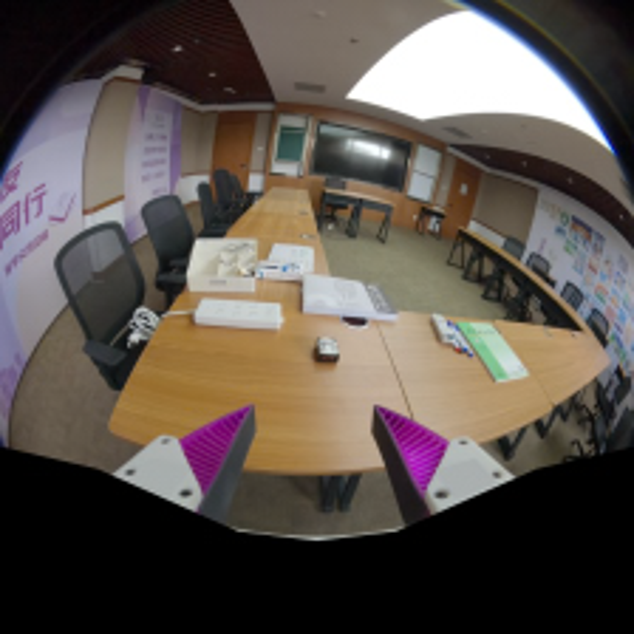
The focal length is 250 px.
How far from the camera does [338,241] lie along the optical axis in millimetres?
3776

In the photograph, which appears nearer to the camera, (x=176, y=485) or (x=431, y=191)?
(x=176, y=485)

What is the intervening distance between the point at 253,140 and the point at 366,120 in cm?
261.6

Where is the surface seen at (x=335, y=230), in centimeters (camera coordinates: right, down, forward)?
(32.6, -154.9, 431.3)

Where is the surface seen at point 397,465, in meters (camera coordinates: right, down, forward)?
(0.036, 0.067, 0.091)

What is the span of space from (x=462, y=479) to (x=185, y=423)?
425 millimetres

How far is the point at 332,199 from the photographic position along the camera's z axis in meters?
3.71

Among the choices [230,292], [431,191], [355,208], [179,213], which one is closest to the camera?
[230,292]

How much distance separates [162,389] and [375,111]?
577.7cm

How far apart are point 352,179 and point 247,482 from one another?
5.86 metres

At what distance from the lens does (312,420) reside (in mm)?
418

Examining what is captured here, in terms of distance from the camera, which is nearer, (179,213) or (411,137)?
(179,213)

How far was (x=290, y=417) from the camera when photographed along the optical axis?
1.364ft

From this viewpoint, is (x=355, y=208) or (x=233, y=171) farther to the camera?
(x=233, y=171)

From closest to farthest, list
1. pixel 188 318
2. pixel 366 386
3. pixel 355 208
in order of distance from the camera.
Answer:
pixel 366 386 < pixel 188 318 < pixel 355 208

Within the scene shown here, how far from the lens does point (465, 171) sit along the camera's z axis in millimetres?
5062

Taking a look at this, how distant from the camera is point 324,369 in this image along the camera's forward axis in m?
0.53

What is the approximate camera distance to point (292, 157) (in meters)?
4.67

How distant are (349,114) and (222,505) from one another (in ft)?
20.35

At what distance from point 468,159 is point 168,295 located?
755.0 centimetres

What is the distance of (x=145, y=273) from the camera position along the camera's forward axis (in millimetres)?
2116

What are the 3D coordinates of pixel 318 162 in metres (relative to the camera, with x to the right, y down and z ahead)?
(0.023, -3.436, 4.796)

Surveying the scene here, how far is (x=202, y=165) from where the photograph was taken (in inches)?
173.17
